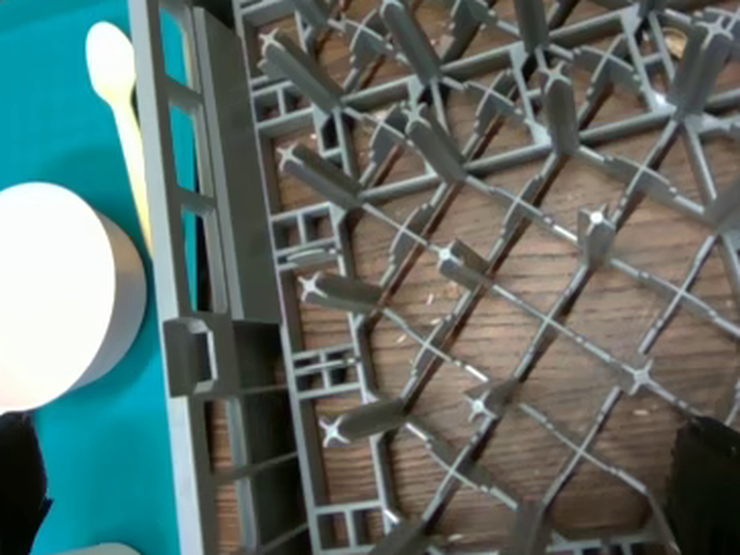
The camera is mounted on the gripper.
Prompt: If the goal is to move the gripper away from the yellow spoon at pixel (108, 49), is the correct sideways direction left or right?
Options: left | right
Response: right

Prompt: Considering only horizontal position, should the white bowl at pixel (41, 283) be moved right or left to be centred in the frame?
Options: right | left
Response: right

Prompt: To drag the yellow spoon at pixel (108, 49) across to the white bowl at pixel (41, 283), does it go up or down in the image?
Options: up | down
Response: down

